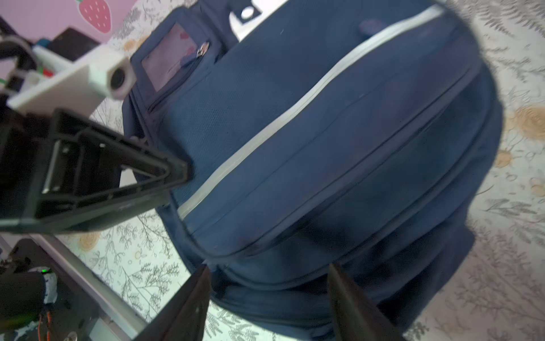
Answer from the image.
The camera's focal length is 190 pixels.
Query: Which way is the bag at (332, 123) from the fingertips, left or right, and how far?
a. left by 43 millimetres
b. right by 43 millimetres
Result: b
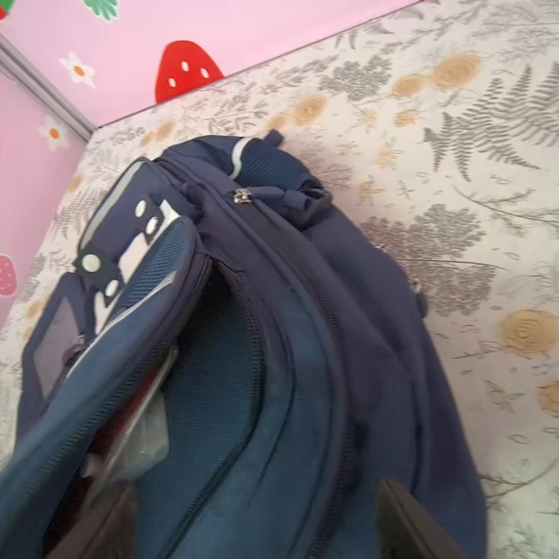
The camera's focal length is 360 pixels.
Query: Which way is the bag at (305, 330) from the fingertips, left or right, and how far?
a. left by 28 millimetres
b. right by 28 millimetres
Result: b
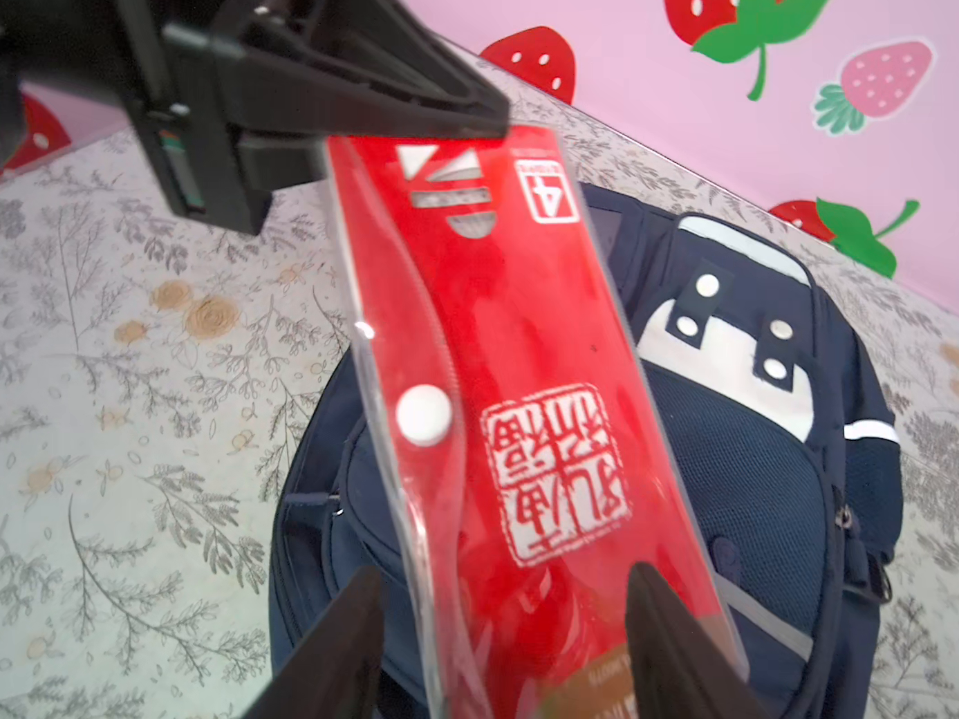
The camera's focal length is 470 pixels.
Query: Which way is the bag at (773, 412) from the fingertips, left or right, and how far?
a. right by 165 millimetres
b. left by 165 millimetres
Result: a
